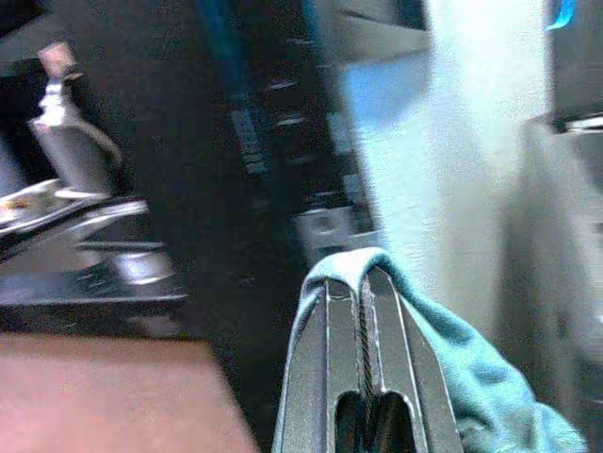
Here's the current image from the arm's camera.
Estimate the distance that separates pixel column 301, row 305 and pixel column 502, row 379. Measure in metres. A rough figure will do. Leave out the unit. 0.06
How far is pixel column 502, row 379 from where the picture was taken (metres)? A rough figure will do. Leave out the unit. 0.10
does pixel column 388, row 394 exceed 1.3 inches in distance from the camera Yes.
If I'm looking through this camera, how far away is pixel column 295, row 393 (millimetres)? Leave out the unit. 69
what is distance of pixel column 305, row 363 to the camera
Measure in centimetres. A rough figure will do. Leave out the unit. 7
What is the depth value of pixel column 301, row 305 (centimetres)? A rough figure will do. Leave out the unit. 10
